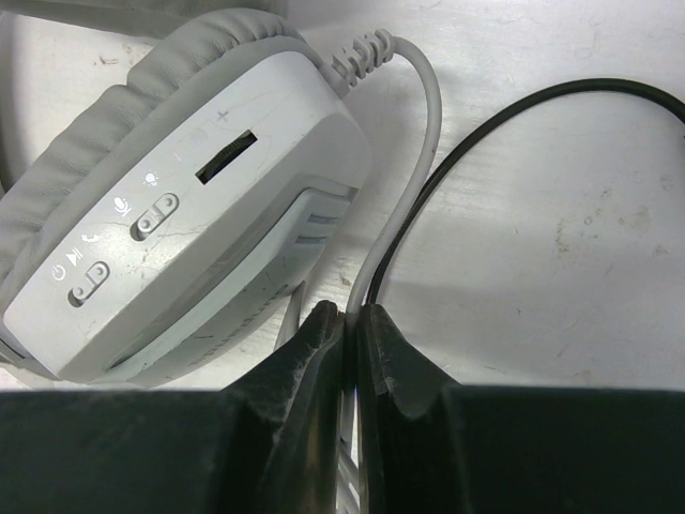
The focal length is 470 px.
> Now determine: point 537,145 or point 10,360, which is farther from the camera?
point 10,360
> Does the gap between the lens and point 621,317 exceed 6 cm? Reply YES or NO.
YES
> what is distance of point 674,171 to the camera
13.8 cm
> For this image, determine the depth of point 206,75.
10.2 cm
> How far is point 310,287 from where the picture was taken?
18.5 cm
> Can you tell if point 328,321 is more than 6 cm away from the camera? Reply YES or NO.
YES
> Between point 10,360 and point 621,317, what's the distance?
22.8 cm
